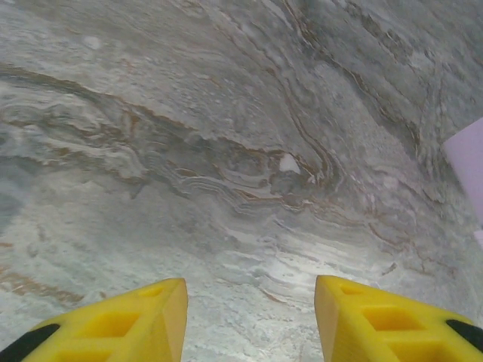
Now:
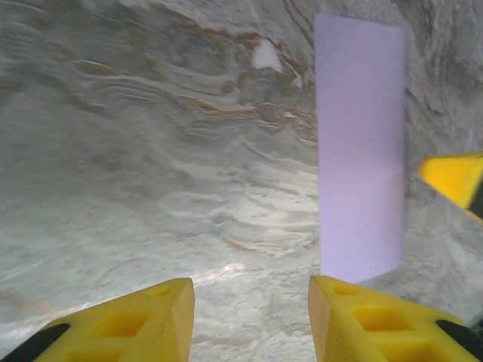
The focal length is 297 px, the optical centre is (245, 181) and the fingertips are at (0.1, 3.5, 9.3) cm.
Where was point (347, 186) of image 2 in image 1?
[361, 258]
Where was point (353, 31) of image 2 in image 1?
[351, 145]
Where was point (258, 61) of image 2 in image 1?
[283, 167]
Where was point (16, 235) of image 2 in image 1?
[133, 268]
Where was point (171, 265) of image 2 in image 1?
[223, 304]
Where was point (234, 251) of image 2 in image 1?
[268, 301]
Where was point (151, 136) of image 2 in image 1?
[214, 212]
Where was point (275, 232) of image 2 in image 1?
[301, 290]
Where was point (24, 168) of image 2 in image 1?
[143, 227]
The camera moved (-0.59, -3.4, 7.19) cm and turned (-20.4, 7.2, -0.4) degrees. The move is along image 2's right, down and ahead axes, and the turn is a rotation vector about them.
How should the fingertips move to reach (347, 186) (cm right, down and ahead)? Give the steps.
Match in image 1: (361, 258)
Lens distortion: small
Without the rotation = (361, 258) rotated by (20.4, -7.2, 0.4) degrees = (317, 150)
Parallax in y = 150 - 186 = -36 px
Pixels from centre = 150 - 181 = -31 px
Depth = (focal length * move down - pixels from centre * move ahead) / parallax = (297 * (-3.4) - (-31) * 7.19) / (-36) = (-1009.8 - (-222.89)) / (-36) = -786.91 / (-36) = 21.9 cm
Right of the camera = (x - centre x) * depth / focal length = (347 - 245) * 21.9 / 297 = 7.5 cm
Down from the camera = (y - centre y) * depth / focal length = (186 - 181) * 21.9 / 297 = 0.4 cm
Offset = (right, down, depth) - fingertips = (7.5, 0.4, 21.9) - (0.1, 3.5, 9.3) = (7.4, -3.1, 12.6) cm
Between the fingers? no
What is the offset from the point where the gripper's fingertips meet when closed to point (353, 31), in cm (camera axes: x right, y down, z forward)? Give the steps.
Match in image 1: (351, 145)
Lens distortion: small
Without the rotation = (351, 145) rotated by (20.4, -7.2, 0.4) degrees = (320, 32)
Parallax in x = 320 - 353 = -33 px
Pixels from centre = 320 - 245 = 75 px
Depth = (focal length * move right - pixels from centre * move ahead) / parallax = (297 * (-0.59) - 75 * 7.19) / (-33) = (-175.23 - 539.25) / (-33) = -714.48 / (-33) = 21.7 cm
Right of the camera ~ 8.0 cm
Down from the camera ~ -11.2 cm
Offset = (right, down, depth) - fingertips = (8.0, -11.2, 21.7) - (0.1, 3.5, 9.3) = (7.9, -14.7, 12.4) cm
Between the fingers? no
